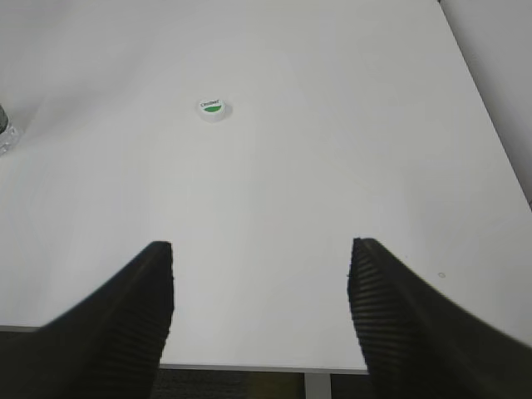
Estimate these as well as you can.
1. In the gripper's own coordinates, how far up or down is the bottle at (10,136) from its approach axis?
Down: 6.1 cm.
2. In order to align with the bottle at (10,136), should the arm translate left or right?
Left.
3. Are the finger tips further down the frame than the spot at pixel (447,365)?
No.
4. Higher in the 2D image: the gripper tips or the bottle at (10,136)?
The bottle at (10,136).
